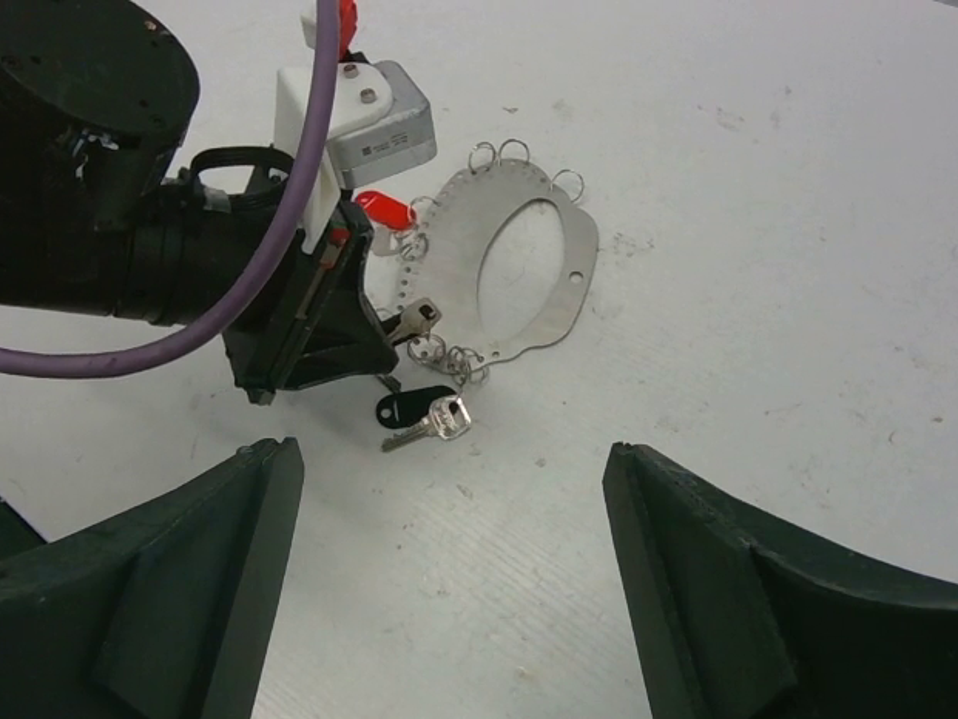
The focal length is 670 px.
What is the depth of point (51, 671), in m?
0.061
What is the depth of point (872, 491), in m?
0.349
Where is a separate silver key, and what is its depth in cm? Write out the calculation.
Location: (448, 423)
Edge pixels: (383, 450), (467, 408)
Apparent size = √((467 - 383)² + (450 - 408)²) = 94 px
Physical size ≈ 5.4 cm
Distance from the camera = focal length × physical size / apparent size = 670 × 5.4 / 94 = 38.5 cm
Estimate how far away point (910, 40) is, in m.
0.510
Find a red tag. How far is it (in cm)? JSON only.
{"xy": [389, 212], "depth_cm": 46.0}
